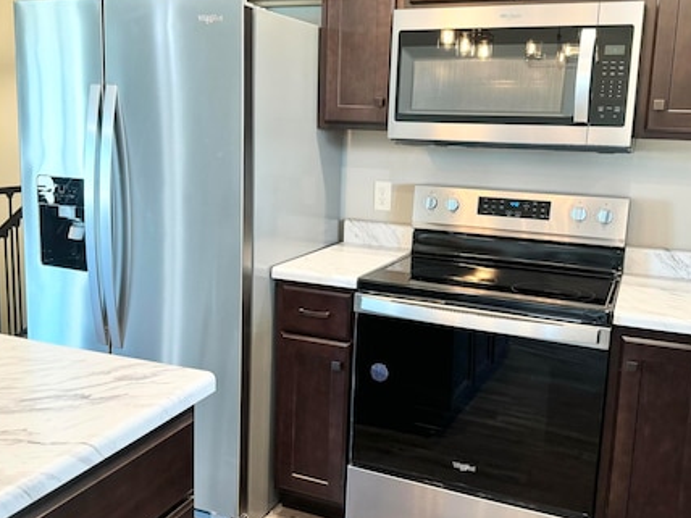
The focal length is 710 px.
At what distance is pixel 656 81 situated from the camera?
2.18m

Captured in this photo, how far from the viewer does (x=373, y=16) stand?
2.48 m

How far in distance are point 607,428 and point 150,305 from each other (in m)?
1.51

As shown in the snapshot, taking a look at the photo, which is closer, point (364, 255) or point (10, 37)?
point (364, 255)

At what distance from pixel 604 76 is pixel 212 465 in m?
1.82

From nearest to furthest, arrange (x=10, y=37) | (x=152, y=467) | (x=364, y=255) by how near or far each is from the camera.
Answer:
1. (x=152, y=467)
2. (x=364, y=255)
3. (x=10, y=37)

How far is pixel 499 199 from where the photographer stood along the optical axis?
262cm

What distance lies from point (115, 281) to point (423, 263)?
3.59ft

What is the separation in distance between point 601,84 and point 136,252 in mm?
1609

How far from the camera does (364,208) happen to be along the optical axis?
2929mm

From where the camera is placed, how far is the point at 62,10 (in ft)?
7.76

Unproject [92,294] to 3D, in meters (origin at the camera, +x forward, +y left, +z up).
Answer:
(2.51, 0.90, -0.13)

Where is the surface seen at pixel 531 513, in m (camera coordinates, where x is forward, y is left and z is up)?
(2.16, -0.56, -0.77)

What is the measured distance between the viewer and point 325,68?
2573mm

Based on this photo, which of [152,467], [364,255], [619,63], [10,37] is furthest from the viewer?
[10,37]

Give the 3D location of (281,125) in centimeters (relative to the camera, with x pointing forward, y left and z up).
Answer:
(238, 22, 45)

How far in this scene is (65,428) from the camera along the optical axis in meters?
1.08

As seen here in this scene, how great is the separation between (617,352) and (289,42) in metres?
1.43

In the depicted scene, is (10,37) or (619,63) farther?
(10,37)

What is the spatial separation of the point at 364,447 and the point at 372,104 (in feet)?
3.92

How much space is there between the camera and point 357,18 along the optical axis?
8.20 ft

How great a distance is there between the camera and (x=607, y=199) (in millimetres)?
2479
